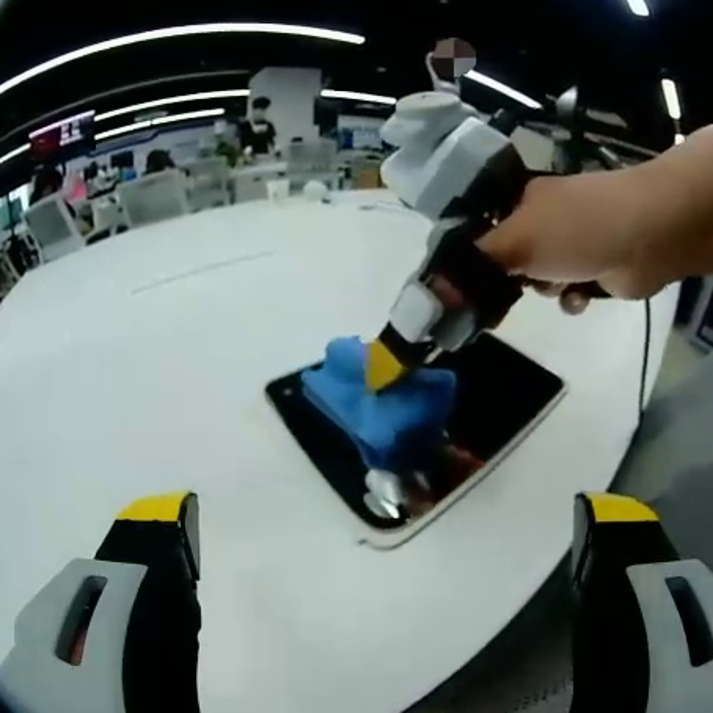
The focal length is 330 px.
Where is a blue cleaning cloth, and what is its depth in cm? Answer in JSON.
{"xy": [396, 424], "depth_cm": 21.5}
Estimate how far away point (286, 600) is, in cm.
13.1
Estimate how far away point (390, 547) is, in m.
0.16
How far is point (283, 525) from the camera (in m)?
0.17
